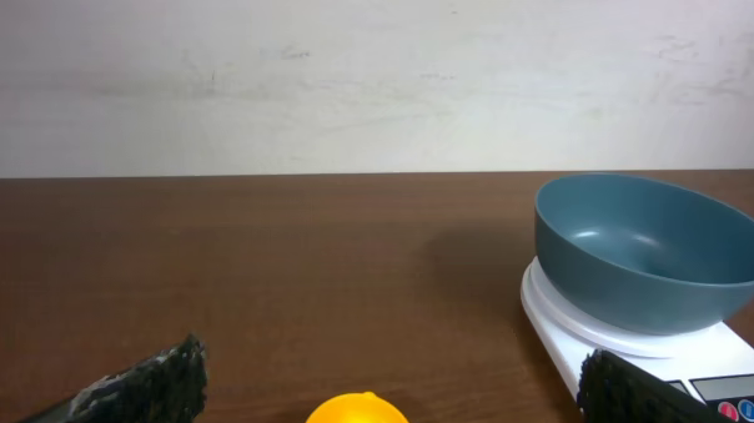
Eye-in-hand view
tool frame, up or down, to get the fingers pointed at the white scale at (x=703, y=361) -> Down.
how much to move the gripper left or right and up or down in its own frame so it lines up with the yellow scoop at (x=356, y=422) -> Left by 2.6 centimeters and down by 14.0 centimeters.
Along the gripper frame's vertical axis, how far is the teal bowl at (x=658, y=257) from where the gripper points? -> Down by 11.5 centimeters.
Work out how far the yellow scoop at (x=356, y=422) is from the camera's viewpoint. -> 24.2 centimeters.
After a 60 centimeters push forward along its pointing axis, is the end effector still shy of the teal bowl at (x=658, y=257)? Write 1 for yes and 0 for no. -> 0
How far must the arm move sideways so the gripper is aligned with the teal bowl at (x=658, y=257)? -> Right by 23.5 centimeters.
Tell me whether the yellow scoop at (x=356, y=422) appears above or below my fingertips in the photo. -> Below.
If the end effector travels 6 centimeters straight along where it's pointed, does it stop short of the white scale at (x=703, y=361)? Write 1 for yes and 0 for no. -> 1
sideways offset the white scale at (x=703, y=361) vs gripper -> Right by 22.2 centimeters.
